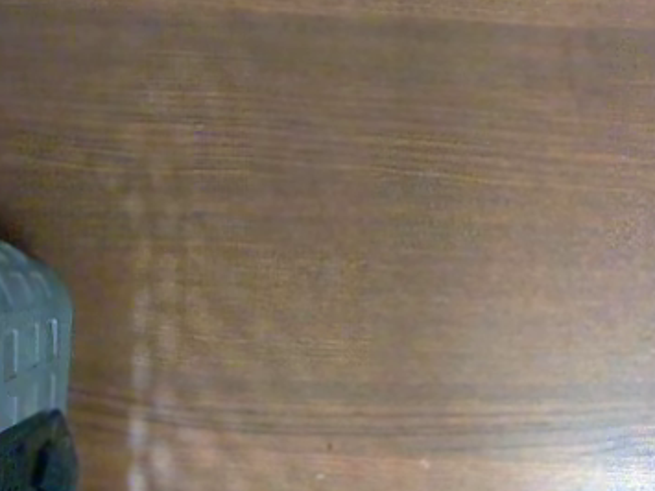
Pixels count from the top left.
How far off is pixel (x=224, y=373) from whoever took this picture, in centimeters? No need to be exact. 39 centimeters
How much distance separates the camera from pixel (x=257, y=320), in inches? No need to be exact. 15 inches
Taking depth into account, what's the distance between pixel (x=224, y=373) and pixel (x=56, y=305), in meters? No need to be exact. 0.11 meters
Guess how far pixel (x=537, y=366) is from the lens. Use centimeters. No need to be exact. 37 centimeters
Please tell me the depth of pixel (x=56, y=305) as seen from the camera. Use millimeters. 367 millimeters
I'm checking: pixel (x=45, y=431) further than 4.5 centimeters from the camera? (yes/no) yes
